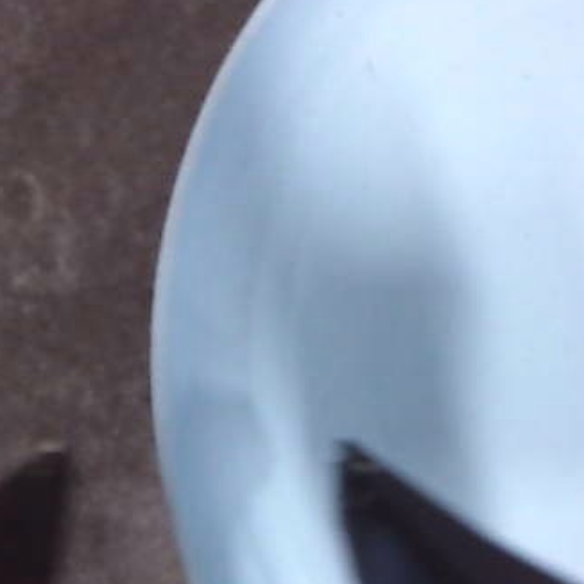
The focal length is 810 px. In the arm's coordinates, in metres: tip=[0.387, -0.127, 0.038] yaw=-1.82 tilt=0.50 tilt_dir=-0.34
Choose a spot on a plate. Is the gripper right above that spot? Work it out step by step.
Plate: pixel (463, 242)
Where the gripper would land: (205, 494)
Offset right in the image ≈ 0.051 m
Offset up in the image ≈ 0.047 m
Image right, in the arm's axes = (cos(yaw), sin(yaw)) = (cos(-1.82), sin(-1.82)) = (-0.247, -0.969)
Image up, in the arm's axes = (-sin(yaw), cos(yaw)) = (0.969, -0.247)
Move = offset right × image right + offset up × image up = 0.051 × (-0.247, -0.969) + 0.047 × (0.969, -0.247) = (0.033, -0.061) m
Goal = tip + move = (0.387, -0.127) + (0.033, -0.061) = (0.420, -0.188) m
Distance to move = √(0.033² + (-0.061)²) = 0.069 m
Lined up (within 0.02 m)? 0.069 ≥ 0.02, so no
